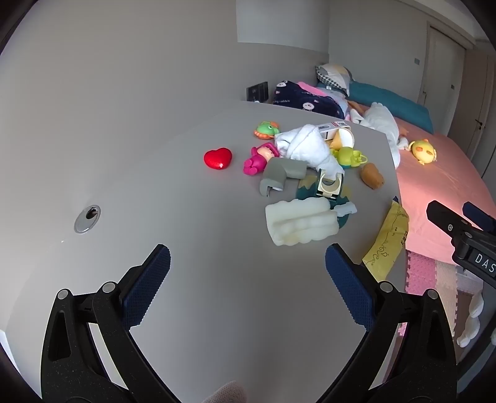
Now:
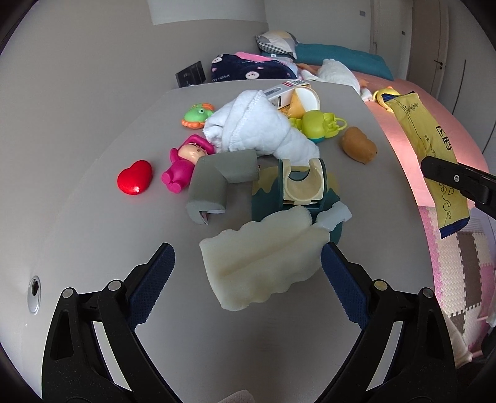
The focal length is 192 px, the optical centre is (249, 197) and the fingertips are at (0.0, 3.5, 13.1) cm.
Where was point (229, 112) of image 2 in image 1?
[295, 135]
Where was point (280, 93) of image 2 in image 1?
[328, 130]
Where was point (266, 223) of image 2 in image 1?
[305, 201]
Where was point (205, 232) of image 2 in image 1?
[266, 201]
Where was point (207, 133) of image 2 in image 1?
[278, 144]
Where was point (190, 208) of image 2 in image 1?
[263, 183]
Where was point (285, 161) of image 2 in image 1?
[323, 170]
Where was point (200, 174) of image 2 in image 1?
[272, 166]
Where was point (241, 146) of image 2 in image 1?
[298, 157]
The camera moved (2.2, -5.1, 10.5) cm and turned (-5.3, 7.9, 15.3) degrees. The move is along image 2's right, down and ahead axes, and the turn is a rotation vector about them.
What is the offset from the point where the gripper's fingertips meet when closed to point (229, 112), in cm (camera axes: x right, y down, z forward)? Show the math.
In image 1: (295, 135)
Lens distortion: too large to triangulate
Depth by eye ≈ 17.4 cm
Right of the camera ≈ -1.9 cm
Down from the camera ≈ -8.3 cm
Offset = (right, down, depth) - fingertips = (-1.9, -8.3, 17.4) - (0.0, 3.5, 13.1) = (-1.9, -11.8, 4.3) cm
Would closing now pinch that exact spot? no
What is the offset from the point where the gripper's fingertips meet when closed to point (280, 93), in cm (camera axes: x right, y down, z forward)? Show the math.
In image 1: (328, 130)
Lens distortion: too large to triangulate
Depth by eye ≈ 23.8 cm
Right of the camera ≈ 4.4 cm
Down from the camera ≈ -14.5 cm
Offset = (right, down, depth) - fingertips = (4.4, -14.5, 23.8) - (0.0, 3.5, 13.1) = (4.4, -18.0, 10.7) cm
Would closing now pinch that exact spot? no
